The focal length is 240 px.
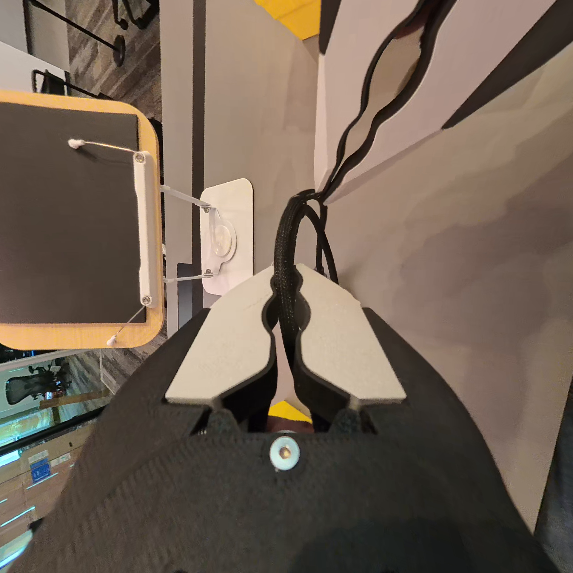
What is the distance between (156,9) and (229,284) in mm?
2666

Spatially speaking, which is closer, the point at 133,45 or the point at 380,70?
the point at 380,70

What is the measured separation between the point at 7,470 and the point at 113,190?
4.000 meters

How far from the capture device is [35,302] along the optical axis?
33.7 centimetres

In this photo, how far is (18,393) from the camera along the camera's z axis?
4198mm

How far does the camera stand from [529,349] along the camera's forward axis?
0.749 ft

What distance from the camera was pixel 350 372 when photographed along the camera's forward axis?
0.069 meters

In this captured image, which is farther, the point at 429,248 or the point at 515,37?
the point at 429,248

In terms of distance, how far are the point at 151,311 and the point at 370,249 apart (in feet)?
1.069

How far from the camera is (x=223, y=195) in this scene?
0.483m

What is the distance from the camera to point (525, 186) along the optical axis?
22.1 cm

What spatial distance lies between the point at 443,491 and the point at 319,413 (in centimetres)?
3.5

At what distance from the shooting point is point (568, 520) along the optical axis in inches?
9.00

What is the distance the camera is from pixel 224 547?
0.038 meters

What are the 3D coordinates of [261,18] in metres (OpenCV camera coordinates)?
(-0.041, -0.436, 0.391)

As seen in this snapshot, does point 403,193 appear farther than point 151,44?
No

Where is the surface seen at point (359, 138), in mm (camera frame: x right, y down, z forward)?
(94, -190, 310)

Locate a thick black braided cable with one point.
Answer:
[283, 248]
